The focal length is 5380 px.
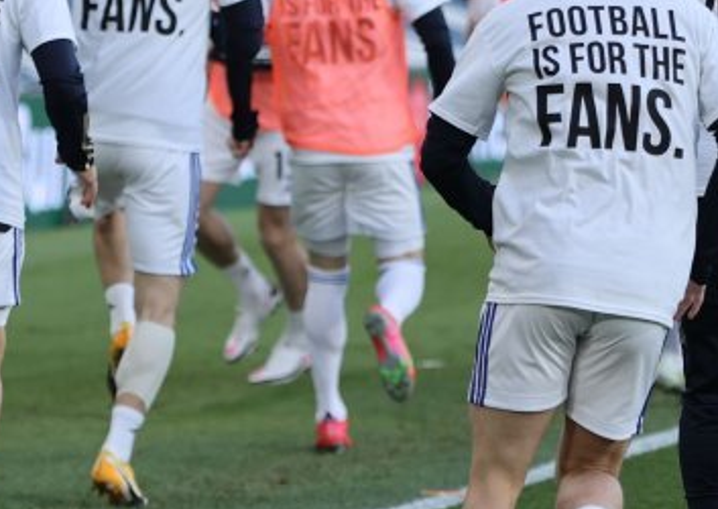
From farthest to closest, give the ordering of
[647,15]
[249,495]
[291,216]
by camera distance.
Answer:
[291,216], [249,495], [647,15]

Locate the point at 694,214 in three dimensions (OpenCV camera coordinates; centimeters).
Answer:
(67, -8, 1073)

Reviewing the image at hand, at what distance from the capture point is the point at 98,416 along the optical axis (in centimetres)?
2025

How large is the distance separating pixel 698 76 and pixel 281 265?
1107cm

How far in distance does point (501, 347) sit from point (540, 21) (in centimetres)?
64

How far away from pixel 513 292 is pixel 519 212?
0.51ft

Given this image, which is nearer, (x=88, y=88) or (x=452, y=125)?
(x=452, y=125)

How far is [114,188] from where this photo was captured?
16.9 m

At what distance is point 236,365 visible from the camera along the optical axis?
23052mm

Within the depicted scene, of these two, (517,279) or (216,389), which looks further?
(216,389)

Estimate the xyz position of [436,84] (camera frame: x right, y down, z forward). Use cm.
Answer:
(25, -55, 1755)

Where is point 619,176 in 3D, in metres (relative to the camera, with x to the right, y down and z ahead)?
(0.50, -0.15, 10.39)

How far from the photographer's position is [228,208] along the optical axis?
35.4 metres

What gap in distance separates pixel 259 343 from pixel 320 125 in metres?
5.62

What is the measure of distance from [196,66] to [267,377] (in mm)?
4811

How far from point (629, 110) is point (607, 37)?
15 cm

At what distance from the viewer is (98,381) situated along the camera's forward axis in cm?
2217

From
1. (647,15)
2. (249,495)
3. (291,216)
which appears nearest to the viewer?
(647,15)

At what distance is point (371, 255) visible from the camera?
101ft

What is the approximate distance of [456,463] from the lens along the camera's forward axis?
17920 mm

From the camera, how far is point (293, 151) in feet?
62.6

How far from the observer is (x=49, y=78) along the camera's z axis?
13.9 m

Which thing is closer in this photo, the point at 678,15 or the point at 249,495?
the point at 678,15
